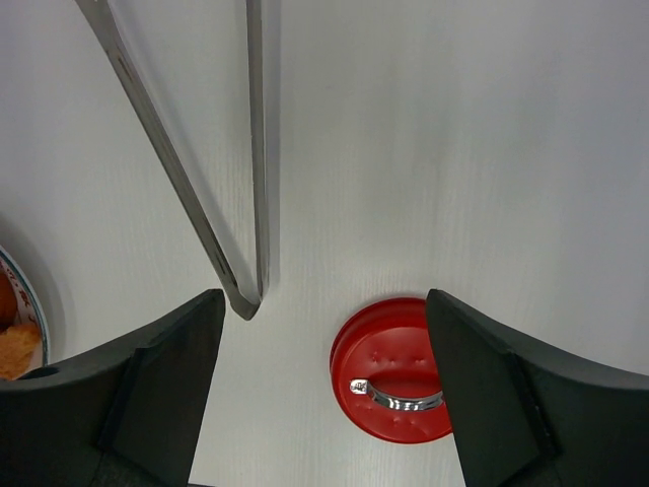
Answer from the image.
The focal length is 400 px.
| approach-axis distance from fingertips to the food at (21, 339) (millimetres) | 52 |
| the food at (21, 339) side-to-side offset relative to the gripper (millimetres) | 220 to the left |
